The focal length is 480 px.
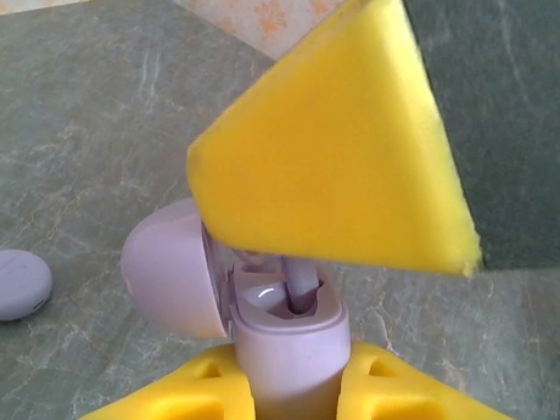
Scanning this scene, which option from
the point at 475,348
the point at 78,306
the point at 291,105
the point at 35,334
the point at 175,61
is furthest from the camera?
the point at 175,61

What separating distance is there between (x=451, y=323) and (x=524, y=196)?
400 millimetres

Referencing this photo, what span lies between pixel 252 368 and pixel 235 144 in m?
0.036

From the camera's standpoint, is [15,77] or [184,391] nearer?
[184,391]

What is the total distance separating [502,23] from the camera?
0.160ft

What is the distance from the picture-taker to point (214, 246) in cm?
8.4

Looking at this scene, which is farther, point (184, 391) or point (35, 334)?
point (35, 334)

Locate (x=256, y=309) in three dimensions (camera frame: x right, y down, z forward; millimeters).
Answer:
(-4, 16, 79)

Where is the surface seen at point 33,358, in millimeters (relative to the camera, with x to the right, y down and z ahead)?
(-149, 90, 292)

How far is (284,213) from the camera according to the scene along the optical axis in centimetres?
6.5

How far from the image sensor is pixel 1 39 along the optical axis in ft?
1.721

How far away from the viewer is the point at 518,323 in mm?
445

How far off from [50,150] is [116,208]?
8.8 cm

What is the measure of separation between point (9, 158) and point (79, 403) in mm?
225

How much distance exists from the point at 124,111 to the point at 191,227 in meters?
0.458

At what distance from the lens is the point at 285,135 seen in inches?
2.37

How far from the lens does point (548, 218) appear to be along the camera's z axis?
0.054 metres

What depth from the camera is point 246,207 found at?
0.068 metres

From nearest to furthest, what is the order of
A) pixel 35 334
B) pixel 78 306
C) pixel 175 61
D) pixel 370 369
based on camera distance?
pixel 370 369 → pixel 35 334 → pixel 78 306 → pixel 175 61

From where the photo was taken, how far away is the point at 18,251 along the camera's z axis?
320mm

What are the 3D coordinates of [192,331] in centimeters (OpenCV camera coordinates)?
(-1.4, 2.0, 7.9)

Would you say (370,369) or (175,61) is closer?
(370,369)

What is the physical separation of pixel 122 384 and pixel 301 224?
0.275 metres
